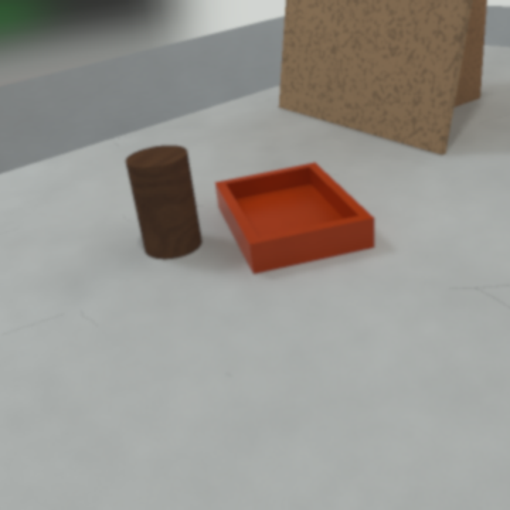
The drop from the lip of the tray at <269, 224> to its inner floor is 1.0 centimeters.
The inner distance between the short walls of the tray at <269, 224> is 6.6 centimeters.
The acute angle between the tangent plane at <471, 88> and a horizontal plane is 90 deg.
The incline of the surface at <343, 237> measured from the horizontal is 90 deg.
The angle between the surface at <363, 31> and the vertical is 11 deg.
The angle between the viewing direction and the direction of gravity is 61 deg.
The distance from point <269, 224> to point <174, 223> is 4.6 centimeters.
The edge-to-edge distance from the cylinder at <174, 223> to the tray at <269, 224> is 1.5 centimeters.
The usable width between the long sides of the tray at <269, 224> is 4.5 centimeters.
